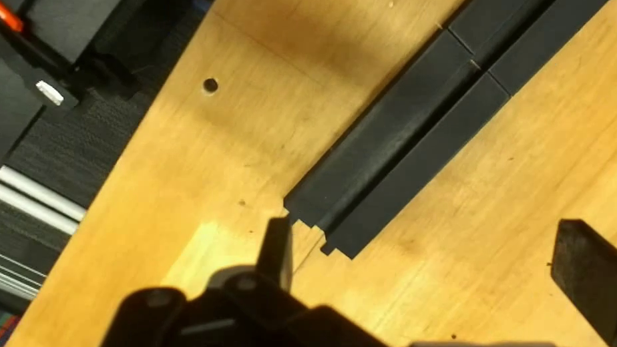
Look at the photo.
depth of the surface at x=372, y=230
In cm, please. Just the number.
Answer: 34
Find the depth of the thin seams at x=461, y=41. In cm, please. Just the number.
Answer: 30
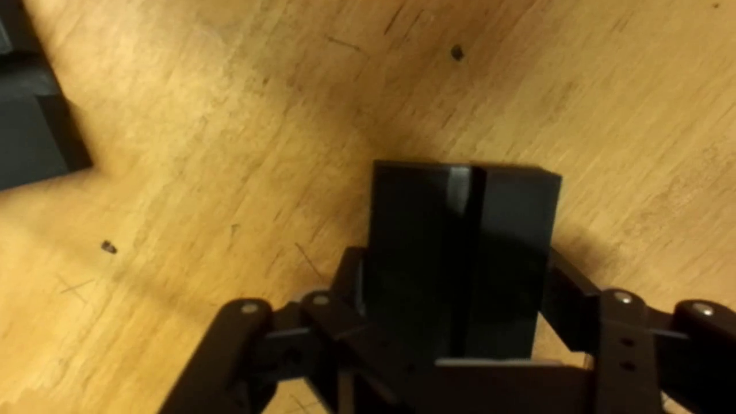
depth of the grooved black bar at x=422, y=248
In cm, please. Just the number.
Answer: 15
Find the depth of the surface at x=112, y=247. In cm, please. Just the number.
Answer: 16
